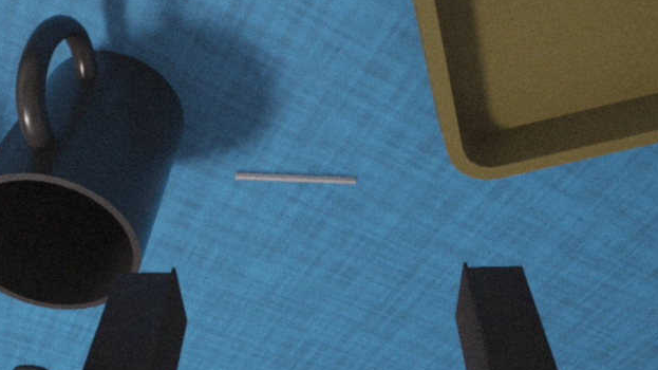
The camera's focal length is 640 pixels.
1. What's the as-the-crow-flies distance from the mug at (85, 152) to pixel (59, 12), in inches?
Around 3.6 in.
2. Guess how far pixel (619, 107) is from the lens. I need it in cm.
Roughly 32.6 cm.
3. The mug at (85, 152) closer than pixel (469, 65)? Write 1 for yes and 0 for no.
1
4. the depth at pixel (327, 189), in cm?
Somewhere near 36.5 cm.
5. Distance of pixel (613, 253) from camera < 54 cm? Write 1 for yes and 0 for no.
1
